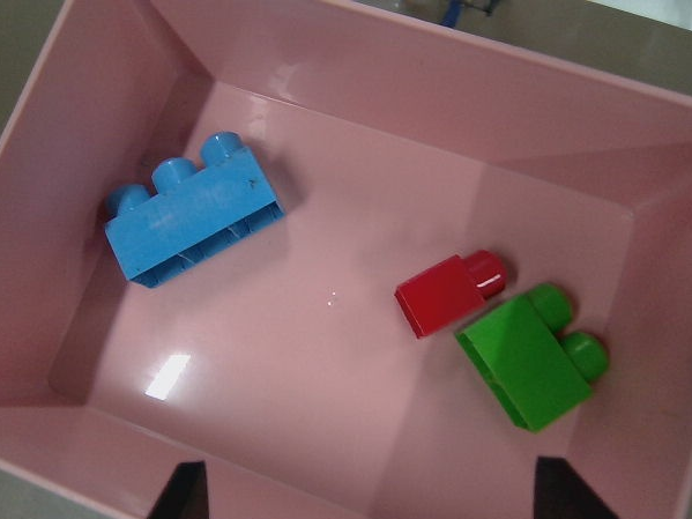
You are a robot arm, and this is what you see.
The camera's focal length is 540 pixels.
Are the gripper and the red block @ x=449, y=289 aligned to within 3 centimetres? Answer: No
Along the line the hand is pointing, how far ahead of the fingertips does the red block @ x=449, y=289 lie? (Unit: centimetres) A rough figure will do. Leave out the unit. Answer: 17
